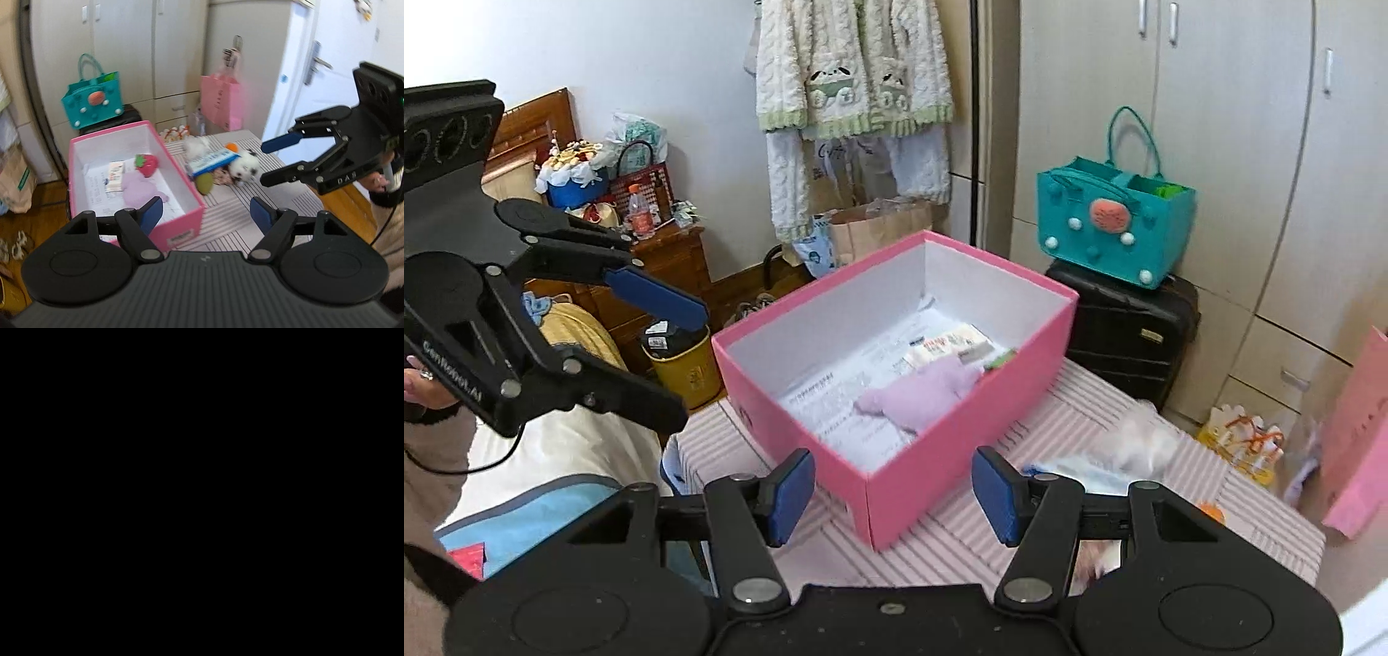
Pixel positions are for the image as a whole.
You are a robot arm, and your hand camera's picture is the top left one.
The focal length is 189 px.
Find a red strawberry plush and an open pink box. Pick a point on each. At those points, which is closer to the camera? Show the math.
Red strawberry plush: at (148, 164), depth ≈ 43.9 cm
Open pink box: at (177, 224), depth ≈ 26.4 cm
Depths: 26.4 < 43.9
Closer to the camera: open pink box
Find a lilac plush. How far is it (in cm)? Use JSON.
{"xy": [137, 187], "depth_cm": 37.9}
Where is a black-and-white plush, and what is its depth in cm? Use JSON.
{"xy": [245, 165], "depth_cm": 42.9}
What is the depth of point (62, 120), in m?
0.867
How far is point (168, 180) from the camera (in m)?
0.417
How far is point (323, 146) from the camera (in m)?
1.179
